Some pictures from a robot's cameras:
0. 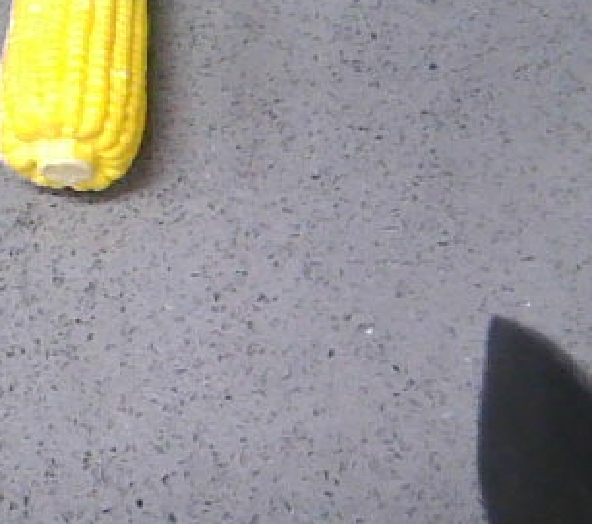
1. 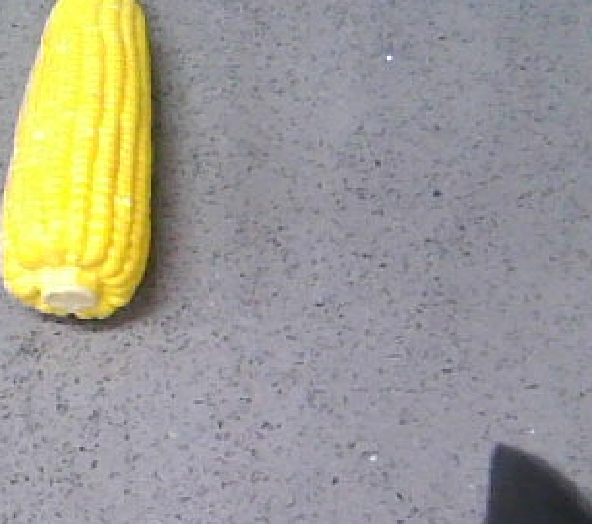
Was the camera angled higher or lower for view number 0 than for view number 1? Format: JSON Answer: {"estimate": "lower"}
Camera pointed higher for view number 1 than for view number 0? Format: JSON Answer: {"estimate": "yes"}
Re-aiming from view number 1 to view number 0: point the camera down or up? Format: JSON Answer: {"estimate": "down"}
